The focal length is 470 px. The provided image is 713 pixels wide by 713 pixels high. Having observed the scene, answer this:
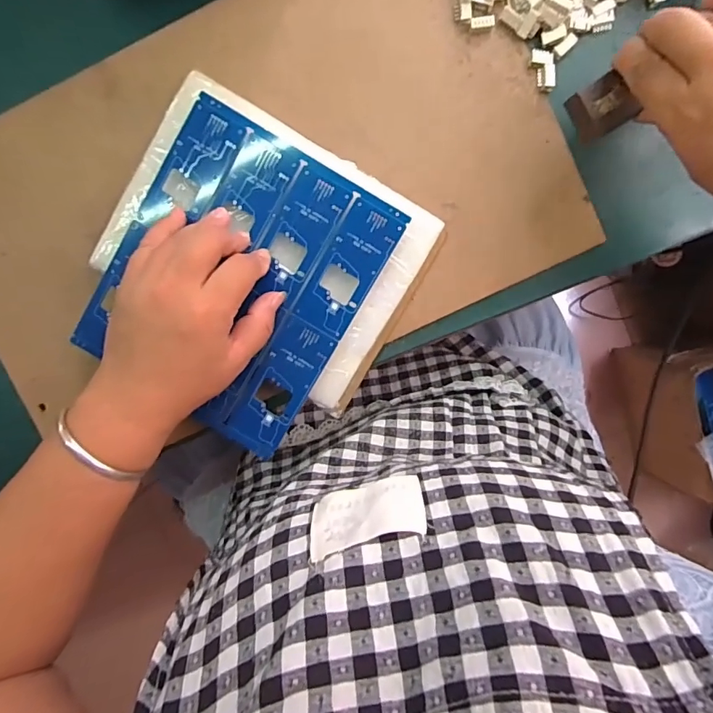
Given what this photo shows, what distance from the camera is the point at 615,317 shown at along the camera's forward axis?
1.03 meters

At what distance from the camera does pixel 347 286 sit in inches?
12.66

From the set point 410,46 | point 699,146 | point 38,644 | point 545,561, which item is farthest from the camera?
point 410,46

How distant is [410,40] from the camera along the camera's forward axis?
328 mm

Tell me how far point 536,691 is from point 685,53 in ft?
0.97

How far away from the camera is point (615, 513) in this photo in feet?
0.72

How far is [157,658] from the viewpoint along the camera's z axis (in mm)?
226

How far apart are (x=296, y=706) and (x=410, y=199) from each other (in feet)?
0.95

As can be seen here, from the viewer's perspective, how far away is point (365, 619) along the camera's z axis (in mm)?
200

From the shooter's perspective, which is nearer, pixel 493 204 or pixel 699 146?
pixel 699 146

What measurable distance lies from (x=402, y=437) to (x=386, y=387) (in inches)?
3.63

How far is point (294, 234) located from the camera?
0.32 m

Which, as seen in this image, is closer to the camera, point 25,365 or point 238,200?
point 238,200

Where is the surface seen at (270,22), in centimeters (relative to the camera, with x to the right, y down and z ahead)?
(-6.0, -23.2, 33.3)

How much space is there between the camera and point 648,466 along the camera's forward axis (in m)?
0.99

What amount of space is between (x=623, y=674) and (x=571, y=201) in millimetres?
282

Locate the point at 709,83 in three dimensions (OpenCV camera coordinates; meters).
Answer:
(0.171, -0.132, 0.227)

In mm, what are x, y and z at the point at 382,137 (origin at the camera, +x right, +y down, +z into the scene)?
(19, -153, 332)

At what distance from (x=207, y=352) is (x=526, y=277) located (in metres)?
0.23

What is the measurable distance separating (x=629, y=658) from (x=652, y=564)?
0.148ft

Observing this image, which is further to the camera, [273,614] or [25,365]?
[25,365]

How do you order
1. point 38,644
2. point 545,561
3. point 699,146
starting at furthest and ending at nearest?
point 38,644
point 699,146
point 545,561

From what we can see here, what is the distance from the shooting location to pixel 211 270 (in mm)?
277
